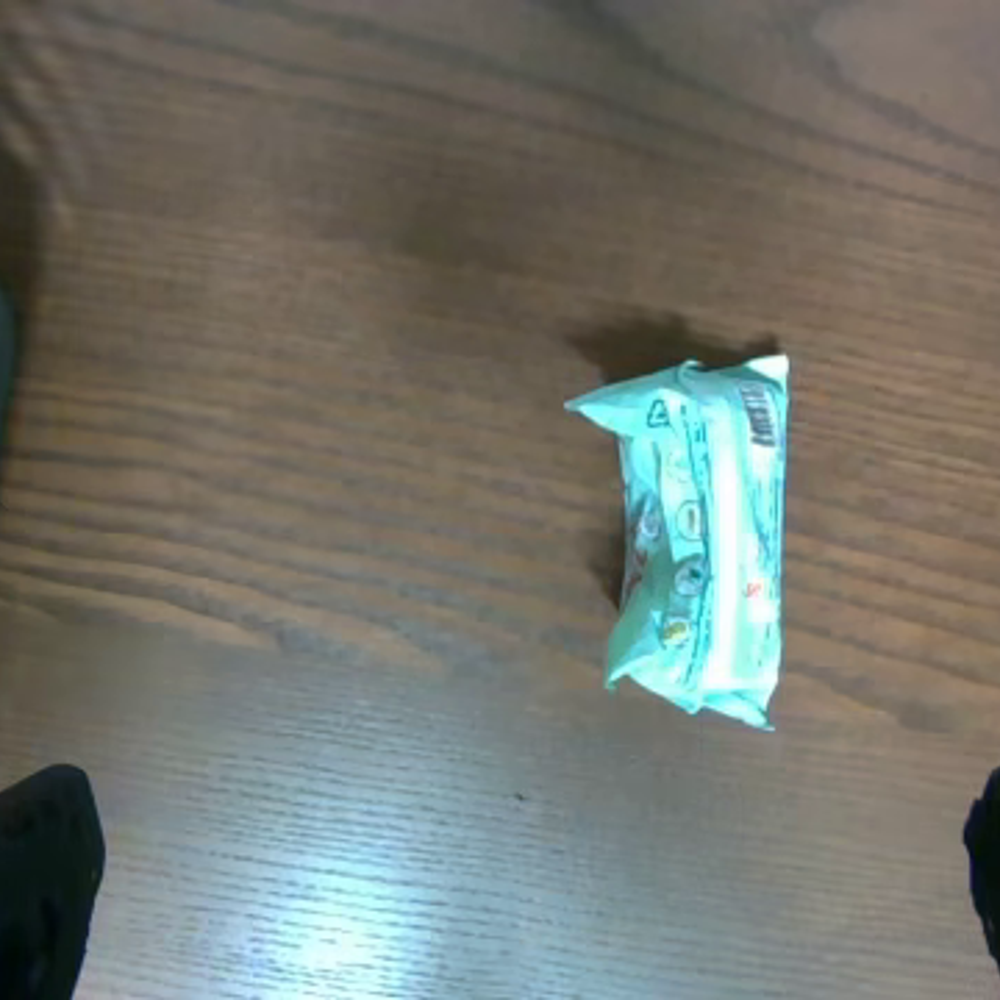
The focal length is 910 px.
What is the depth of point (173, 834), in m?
0.306
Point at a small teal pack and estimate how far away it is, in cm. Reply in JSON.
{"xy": [695, 418], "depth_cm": 28.1}
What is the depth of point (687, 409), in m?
0.281
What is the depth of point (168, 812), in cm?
30.6
